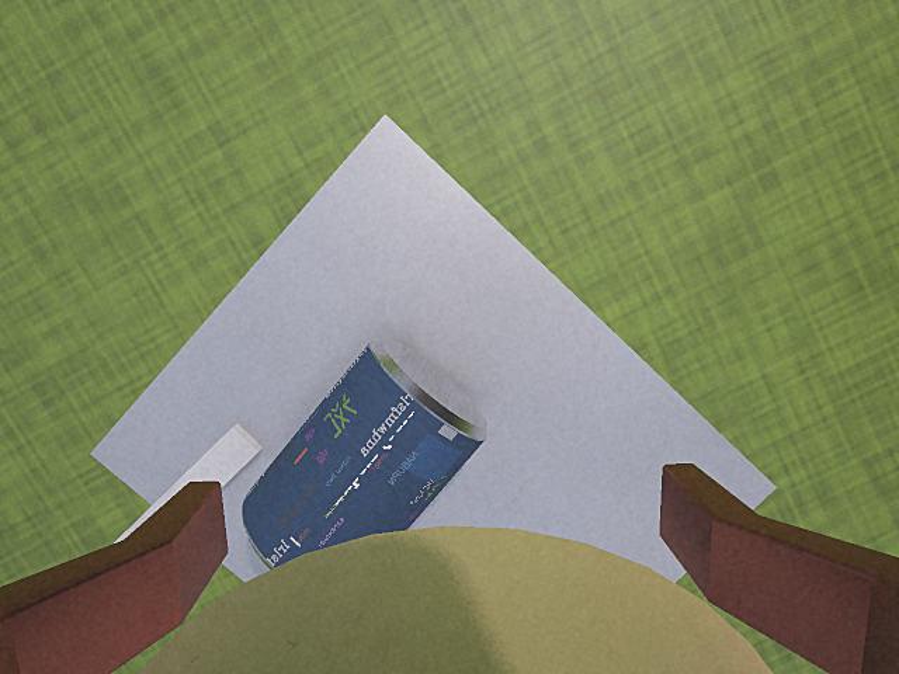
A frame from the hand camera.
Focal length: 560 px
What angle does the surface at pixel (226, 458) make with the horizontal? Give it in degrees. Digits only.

0

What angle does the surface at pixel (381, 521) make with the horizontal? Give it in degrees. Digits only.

31

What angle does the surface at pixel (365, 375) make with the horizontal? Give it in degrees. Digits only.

52

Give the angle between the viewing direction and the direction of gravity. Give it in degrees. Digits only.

8

